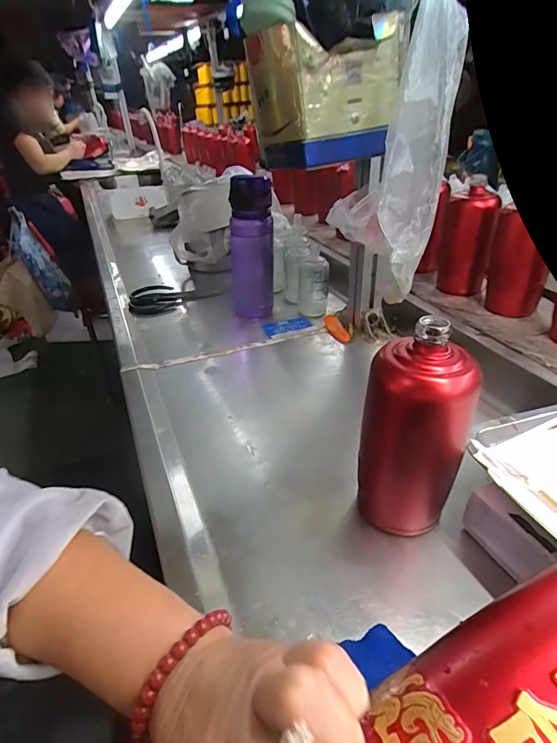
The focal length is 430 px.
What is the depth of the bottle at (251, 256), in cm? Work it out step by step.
Edges: (250, 174), (254, 320)
True span ≈ 24.5 cm
Apparent span = √((254 - 250)² + (320 - 174)²) = 146 px
Depth = focal length × true span / apparent span = 430 × 24.5 / 146 = 72.2 cm
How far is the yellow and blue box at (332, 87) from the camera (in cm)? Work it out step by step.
Edges: (248, 78), (399, 78)
True span ≈ 18.4 cm
Apparent span = 399 - 248 = 151 px
Depth = focal length × true span / apparent span = 430 × 18.4 / 151 = 52.4 cm
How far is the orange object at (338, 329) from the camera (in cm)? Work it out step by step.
Edges: (325, 315), (347, 343)
True span ≈ 6.2 cm
Apparent span = √((347 - 325)² + (343 - 315)²) = 36 px
Depth = focal length × true span / apparent span = 430 × 6.2 / 36 = 74.1 cm
